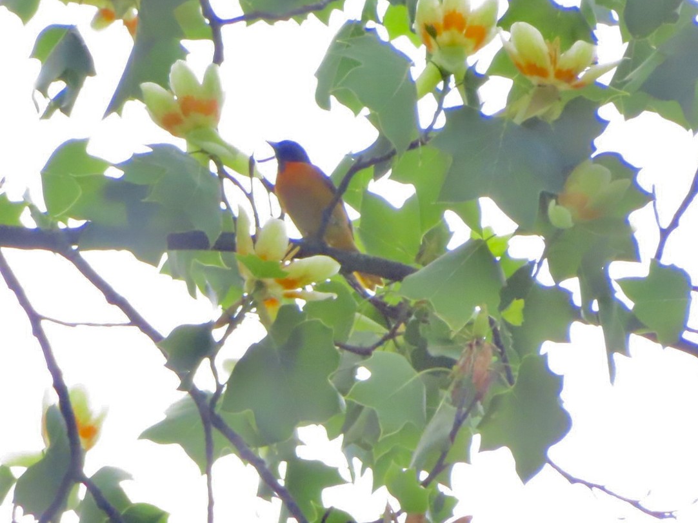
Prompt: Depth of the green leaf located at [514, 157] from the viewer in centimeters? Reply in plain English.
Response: Somewhere near 101.3 cm.

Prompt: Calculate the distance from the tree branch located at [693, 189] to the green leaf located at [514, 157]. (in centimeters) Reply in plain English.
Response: ~34.0 cm

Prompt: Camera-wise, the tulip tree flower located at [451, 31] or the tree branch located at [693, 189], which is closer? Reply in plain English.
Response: Should be the tulip tree flower.

